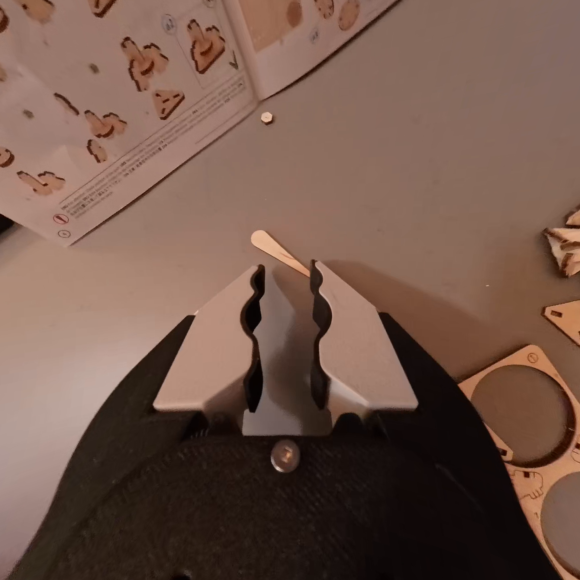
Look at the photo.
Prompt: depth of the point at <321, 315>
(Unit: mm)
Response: 109

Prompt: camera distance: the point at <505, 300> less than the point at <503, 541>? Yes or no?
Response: no

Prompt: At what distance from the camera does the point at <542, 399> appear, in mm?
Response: 139

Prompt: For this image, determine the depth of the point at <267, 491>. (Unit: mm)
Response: 45

